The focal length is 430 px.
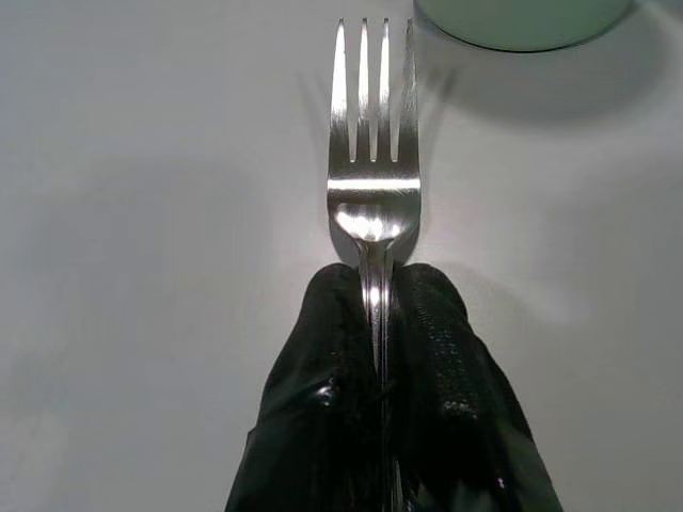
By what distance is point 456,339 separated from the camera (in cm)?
6.8

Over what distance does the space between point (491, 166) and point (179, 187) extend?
0.09 m

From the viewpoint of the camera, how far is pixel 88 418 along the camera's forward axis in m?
0.10

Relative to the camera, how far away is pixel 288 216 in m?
0.12

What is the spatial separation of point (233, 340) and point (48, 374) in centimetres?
4.9

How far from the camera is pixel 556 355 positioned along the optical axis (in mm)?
98

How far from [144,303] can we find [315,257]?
4.8 cm

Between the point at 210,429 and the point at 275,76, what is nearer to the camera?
the point at 210,429

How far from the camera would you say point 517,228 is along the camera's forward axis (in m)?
0.11

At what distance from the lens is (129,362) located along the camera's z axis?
0.11 m

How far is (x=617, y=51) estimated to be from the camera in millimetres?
136

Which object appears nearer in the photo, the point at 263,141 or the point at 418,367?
the point at 418,367

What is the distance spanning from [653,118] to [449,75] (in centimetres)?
6.0

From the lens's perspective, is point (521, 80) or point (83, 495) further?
point (521, 80)

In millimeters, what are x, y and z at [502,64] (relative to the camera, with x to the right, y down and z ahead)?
(51, -60, 138)

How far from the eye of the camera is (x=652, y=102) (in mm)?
127

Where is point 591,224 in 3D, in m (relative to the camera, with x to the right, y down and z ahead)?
(0.065, -0.007, 0.112)

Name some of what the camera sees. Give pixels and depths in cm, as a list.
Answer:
- shiny metal fork (372, 203): 10.5 cm
